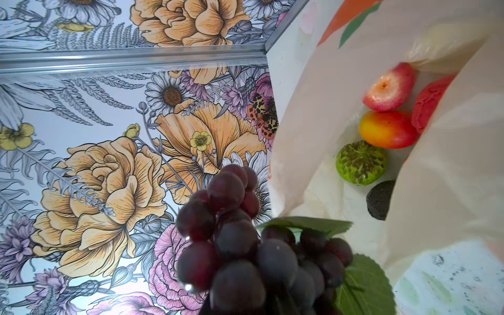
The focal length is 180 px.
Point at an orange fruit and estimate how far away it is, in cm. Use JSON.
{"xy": [387, 129], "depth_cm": 24.4}
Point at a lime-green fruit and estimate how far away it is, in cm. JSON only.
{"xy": [360, 162], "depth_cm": 27.7}
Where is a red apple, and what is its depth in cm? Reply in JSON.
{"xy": [388, 87], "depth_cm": 22.9}
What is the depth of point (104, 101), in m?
0.462
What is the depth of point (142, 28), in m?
0.397
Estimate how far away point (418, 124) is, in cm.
21.0
